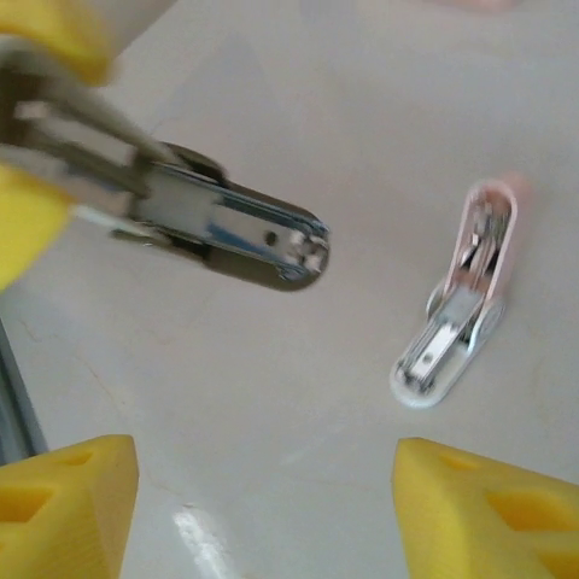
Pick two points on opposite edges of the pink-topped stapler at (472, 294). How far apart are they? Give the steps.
True size ≈ 3.0 cm
Endpoints: (442, 281), (503, 308)
Size in pixels = √((503 − 442)² + (308 − 281)²) = 67 px
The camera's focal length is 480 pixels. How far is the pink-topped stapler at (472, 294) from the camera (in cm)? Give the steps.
Distance = focal length × true size / size in pixels = 480 × 3.0 / 67 = 21.5 cm
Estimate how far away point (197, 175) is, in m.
0.122
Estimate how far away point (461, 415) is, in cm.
22.0
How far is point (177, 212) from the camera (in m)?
0.122
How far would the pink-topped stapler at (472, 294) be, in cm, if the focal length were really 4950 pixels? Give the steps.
Distance = focal length × true size / size in pixels = 4950 × 3.0 / 67 = 221.6 cm
